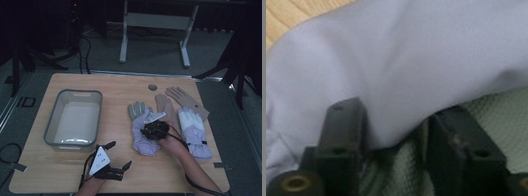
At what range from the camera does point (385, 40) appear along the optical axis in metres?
0.094

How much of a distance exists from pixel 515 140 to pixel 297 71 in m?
0.073

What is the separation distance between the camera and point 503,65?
83 mm

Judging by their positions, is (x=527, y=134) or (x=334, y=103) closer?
(x=334, y=103)

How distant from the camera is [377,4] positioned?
9.8cm

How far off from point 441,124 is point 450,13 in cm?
2.7

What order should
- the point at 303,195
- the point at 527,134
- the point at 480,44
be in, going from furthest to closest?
the point at 527,134, the point at 480,44, the point at 303,195

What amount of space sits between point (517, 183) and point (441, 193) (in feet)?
0.071

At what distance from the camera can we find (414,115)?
0.303 ft

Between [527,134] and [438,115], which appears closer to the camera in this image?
[438,115]

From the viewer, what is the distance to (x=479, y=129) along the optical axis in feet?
0.277

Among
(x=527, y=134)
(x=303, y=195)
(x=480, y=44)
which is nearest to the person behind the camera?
(x=303, y=195)

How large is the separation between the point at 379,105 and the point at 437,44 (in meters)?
0.022

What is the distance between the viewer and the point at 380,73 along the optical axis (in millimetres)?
93

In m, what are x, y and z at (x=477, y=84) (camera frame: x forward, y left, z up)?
(0.086, -0.019, 0.003)

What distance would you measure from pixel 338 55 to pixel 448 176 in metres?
0.044

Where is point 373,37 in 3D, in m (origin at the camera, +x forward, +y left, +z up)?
(0.095, 0.007, 0.016)

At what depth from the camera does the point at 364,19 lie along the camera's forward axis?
0.319 feet

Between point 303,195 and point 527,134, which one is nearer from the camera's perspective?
point 303,195

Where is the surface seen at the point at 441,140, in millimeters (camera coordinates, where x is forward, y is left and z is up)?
(86, -11, -10)

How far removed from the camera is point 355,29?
0.097 metres

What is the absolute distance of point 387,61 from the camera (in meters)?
0.092

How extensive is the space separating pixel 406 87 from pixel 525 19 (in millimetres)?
31
